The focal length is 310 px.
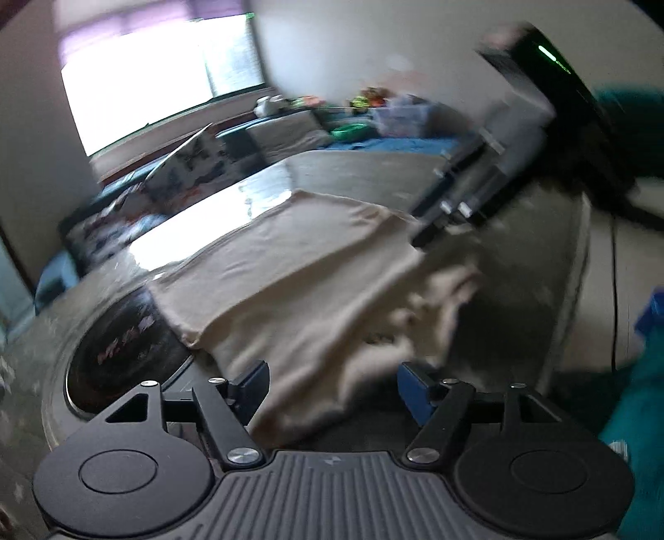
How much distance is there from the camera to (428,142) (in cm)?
176.1

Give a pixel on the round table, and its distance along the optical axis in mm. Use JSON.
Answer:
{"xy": [374, 170], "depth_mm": 545}

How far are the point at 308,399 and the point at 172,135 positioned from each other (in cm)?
296.6

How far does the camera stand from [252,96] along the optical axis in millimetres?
2675

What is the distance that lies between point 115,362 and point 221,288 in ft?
0.501

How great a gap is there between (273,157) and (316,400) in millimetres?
2301

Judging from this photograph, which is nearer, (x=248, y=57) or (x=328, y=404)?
(x=328, y=404)

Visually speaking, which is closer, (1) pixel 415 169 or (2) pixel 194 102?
(1) pixel 415 169

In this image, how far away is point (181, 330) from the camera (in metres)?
0.273

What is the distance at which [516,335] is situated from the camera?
19.7cm

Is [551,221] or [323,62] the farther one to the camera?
[323,62]

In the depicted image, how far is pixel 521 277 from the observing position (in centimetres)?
24.2

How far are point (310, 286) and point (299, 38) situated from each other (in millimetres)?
3090

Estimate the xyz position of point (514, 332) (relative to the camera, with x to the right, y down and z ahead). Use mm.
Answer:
(136, 32, 199)

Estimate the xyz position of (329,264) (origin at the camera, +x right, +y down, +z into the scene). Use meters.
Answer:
(-0.004, -0.024, 0.274)

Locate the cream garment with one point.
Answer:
(298, 266)

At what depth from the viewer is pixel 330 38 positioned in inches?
78.55

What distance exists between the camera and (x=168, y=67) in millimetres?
2026

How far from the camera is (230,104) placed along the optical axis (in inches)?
100.39
